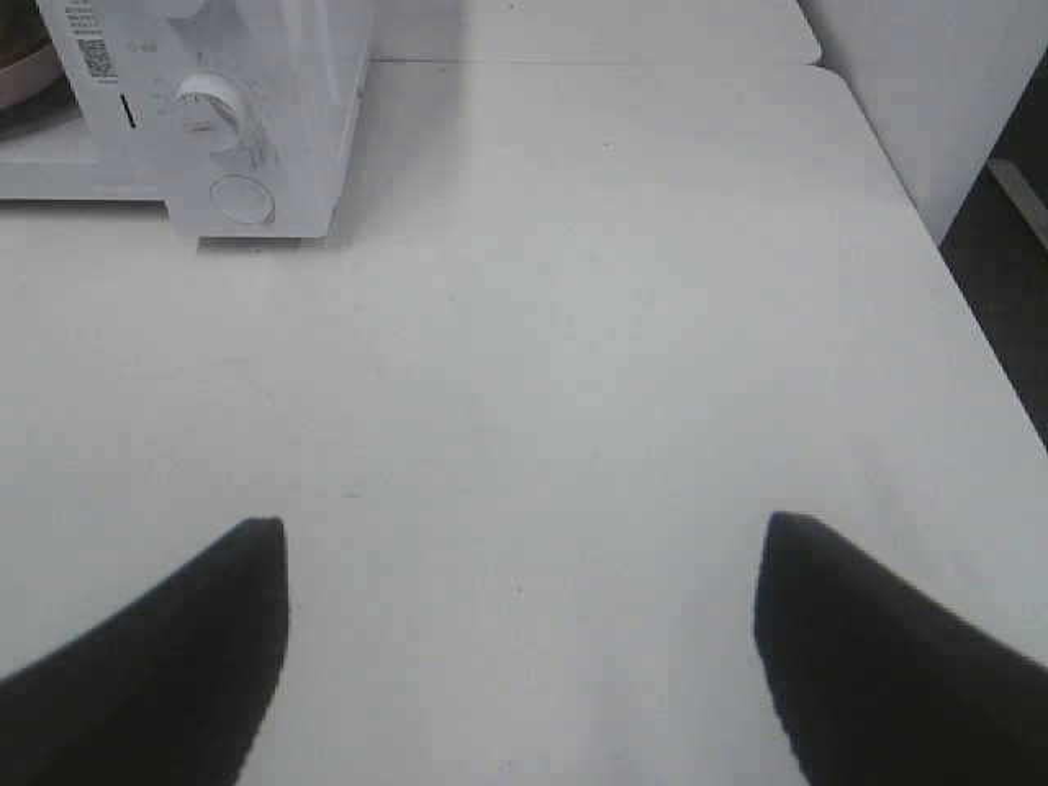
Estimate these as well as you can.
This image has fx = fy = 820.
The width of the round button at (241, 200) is 3.5 centimetres.
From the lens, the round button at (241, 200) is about 49.0 centimetres away.
